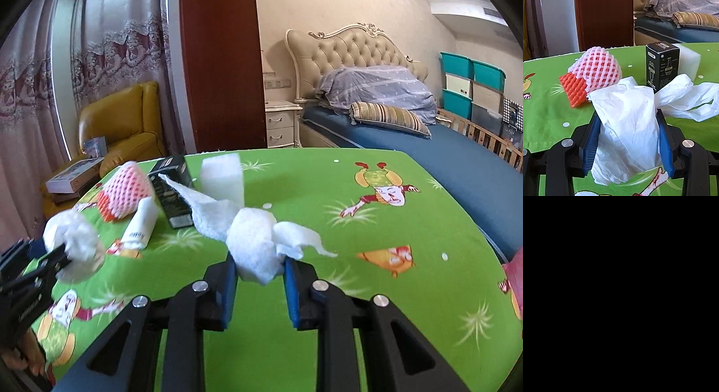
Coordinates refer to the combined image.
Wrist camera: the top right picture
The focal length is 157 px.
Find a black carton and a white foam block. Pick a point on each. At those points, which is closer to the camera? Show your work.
Black carton: at (662, 65), depth: about 22.4 cm
White foam block: at (688, 60), depth: about 26.5 cm
Compare the depths: 22.4 < 26.5
Closer to the camera: black carton
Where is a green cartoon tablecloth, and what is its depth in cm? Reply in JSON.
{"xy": [526, 115], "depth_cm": 22.1}
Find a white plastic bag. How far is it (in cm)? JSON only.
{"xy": [627, 123], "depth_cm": 9.5}
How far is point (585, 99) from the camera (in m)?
0.233
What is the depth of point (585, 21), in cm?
65.4
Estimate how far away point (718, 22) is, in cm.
125.0
